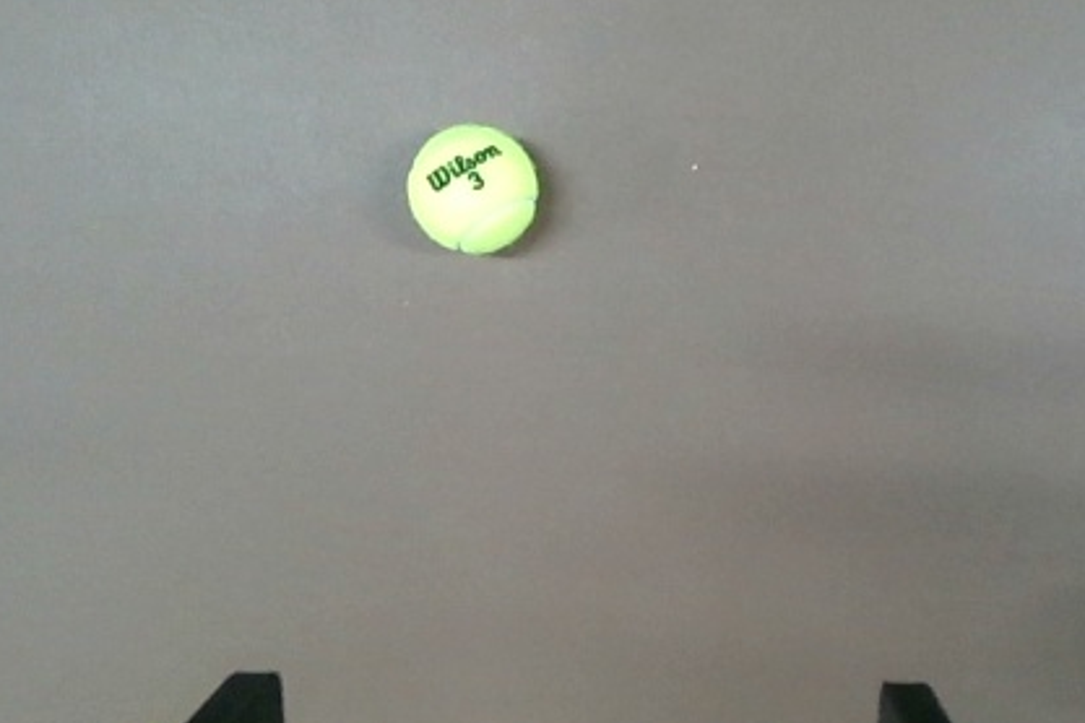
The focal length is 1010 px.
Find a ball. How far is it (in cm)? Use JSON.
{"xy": [472, 188], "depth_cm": 51.7}
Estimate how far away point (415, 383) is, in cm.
59.4
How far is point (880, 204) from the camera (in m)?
0.582
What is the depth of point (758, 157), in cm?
57.7
